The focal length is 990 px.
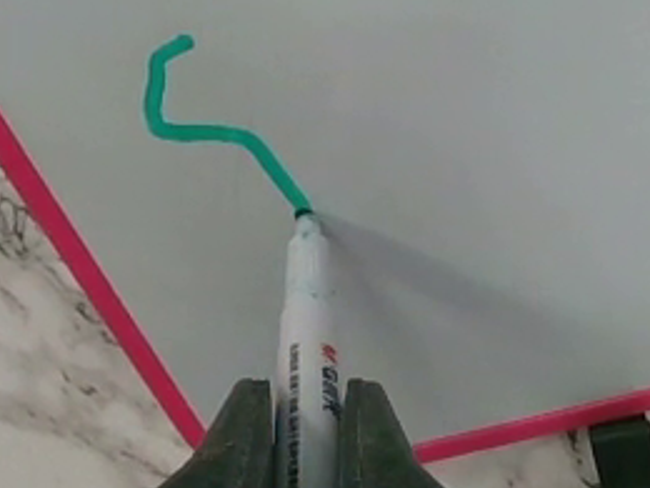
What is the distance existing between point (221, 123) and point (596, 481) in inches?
4.95

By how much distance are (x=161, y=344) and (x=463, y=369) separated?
0.212 ft

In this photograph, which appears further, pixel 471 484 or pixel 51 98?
pixel 471 484

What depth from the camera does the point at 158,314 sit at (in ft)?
0.677

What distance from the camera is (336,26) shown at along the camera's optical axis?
0.171 m

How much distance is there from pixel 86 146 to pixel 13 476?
0.134 metres

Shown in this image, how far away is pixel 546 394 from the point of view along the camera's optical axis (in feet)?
0.686

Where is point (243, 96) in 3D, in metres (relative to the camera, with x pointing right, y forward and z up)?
(-0.015, 0.180, 0.027)

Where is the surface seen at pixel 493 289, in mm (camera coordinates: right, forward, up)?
(34, 197, -9)

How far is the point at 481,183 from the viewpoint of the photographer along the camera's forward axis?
18.5 cm

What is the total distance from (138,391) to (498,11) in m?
0.155

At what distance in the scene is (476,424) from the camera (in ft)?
0.701

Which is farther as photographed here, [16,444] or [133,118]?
[16,444]

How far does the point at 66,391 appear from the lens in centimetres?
27.9

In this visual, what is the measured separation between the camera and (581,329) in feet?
0.658

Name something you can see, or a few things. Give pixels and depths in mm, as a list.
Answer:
- green stroke (208,133): 184 mm

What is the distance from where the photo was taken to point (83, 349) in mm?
279

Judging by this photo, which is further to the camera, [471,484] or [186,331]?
[471,484]
